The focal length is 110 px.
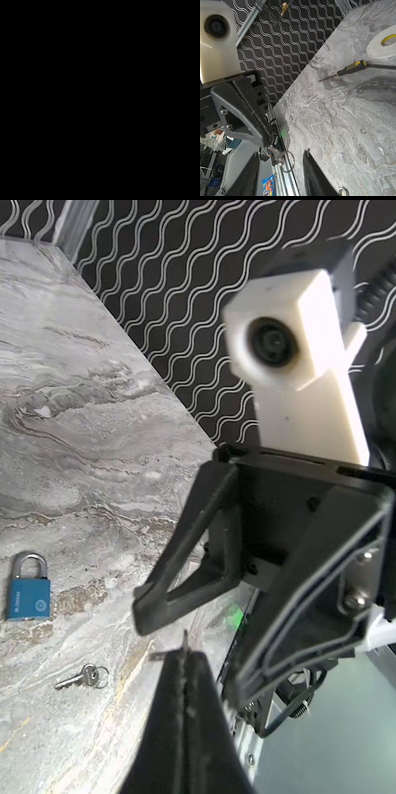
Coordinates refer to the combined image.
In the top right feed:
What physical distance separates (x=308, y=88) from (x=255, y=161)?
0.50 meters

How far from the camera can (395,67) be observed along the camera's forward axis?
341 millimetres

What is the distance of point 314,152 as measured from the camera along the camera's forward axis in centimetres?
37.1

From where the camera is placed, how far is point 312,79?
577mm

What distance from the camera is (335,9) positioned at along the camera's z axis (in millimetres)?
695

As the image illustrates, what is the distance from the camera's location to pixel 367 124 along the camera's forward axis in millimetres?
317

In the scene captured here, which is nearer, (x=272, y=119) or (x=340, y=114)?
(x=340, y=114)

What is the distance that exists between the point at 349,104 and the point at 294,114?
0.822ft

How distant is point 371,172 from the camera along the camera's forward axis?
0.27 m

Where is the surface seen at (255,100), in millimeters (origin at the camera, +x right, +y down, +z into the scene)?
(-46, 3, 112)

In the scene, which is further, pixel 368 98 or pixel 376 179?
pixel 368 98

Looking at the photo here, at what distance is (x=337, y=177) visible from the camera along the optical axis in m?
0.30

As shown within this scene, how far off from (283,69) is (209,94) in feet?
2.05

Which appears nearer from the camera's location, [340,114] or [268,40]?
[340,114]

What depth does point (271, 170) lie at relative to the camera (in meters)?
0.45

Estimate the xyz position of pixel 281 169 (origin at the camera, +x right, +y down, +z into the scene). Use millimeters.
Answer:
(-66, 256, 419)

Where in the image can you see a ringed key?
(279, 154)

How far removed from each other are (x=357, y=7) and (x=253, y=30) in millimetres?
558
